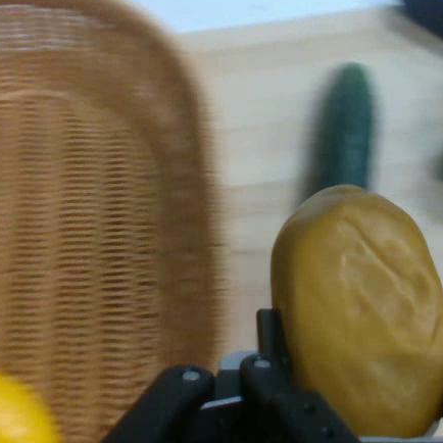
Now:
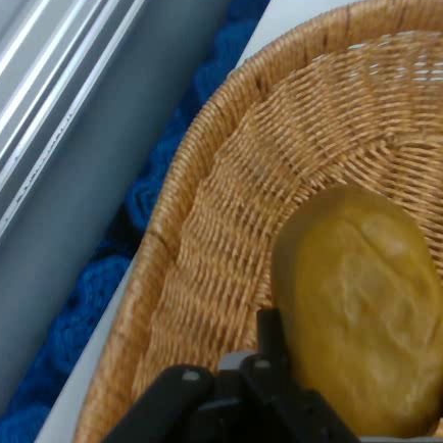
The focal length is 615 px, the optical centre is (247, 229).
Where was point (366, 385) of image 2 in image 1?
moved
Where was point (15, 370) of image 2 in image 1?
out of view
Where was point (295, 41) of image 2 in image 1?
out of view
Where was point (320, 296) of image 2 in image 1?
moved
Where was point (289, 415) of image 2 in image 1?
on the gripper
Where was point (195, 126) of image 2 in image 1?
out of view
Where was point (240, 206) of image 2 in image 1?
out of view
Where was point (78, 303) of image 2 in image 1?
out of view
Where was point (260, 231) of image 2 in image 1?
out of view
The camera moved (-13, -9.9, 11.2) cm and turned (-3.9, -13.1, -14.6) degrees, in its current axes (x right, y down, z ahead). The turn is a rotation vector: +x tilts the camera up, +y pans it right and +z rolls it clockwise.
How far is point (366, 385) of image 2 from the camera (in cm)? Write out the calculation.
In image 1: it moved, so can't triangulate
Estimated depth ≈ 14.0 cm
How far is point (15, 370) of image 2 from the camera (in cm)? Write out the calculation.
In image 1: out of view, so can't triangulate
Estimated depth ≈ 62.2 cm
